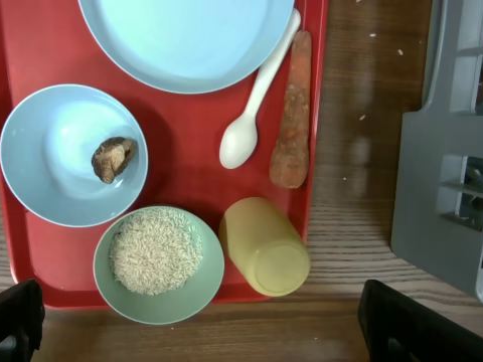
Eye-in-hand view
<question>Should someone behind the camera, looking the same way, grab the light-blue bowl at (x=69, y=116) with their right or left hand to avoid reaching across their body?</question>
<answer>left</answer>
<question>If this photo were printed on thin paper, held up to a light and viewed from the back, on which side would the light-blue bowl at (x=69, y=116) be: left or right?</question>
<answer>right</answer>
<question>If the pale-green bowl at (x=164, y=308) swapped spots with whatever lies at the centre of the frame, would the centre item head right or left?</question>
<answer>left</answer>
